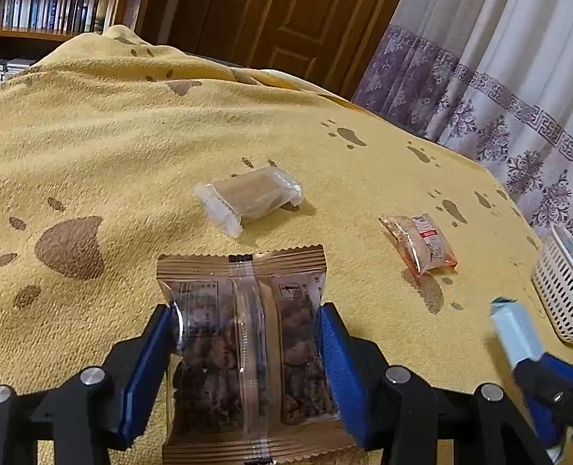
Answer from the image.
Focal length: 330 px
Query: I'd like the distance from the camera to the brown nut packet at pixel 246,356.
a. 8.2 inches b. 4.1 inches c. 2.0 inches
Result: b.
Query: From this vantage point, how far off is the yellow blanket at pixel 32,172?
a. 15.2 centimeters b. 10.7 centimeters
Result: a.
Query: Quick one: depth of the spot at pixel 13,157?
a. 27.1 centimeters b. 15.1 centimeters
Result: b.
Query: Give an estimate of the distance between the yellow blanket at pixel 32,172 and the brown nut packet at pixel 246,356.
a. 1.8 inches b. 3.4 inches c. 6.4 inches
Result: c.
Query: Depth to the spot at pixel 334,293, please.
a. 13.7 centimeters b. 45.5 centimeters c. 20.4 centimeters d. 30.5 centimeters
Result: c.
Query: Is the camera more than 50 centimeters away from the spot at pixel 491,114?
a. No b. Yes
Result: b.
